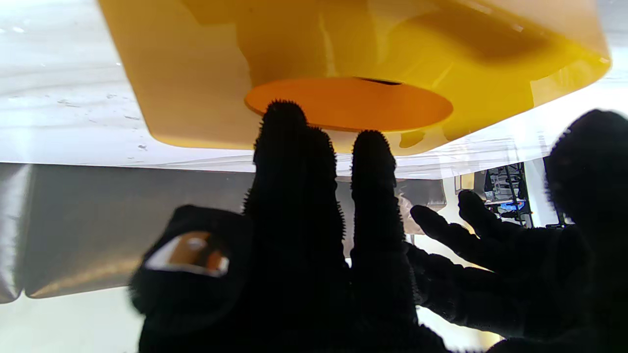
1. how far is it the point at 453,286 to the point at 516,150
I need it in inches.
19.9
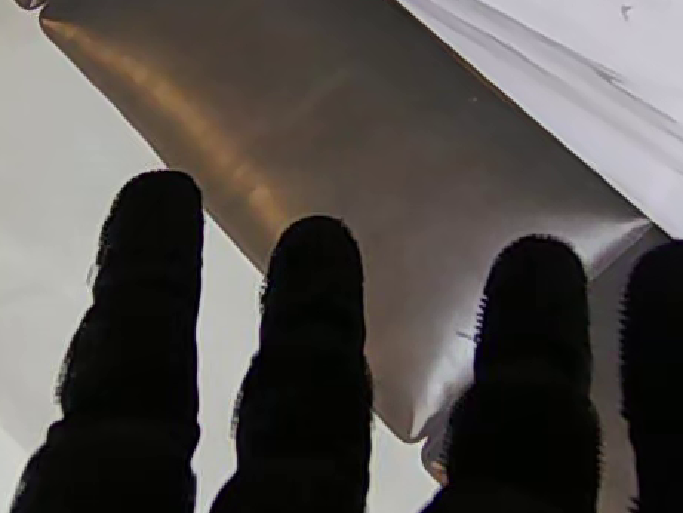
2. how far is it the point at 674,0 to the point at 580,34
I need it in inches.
3.1
